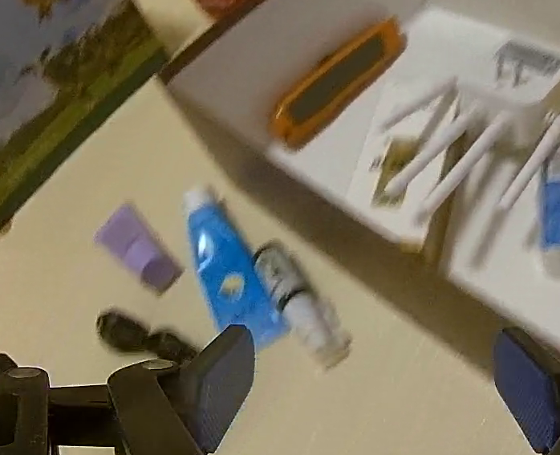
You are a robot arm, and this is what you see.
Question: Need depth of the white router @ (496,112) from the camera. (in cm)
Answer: around 34.5 centimetres

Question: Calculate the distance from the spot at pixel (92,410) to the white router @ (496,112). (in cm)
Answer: around 31.8 centimetres

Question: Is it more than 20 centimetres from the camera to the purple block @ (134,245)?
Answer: yes

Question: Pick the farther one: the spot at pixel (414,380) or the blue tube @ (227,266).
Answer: the blue tube @ (227,266)

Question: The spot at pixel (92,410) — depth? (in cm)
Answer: around 8.8 centimetres

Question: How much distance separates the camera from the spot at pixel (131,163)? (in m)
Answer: around 0.551 metres

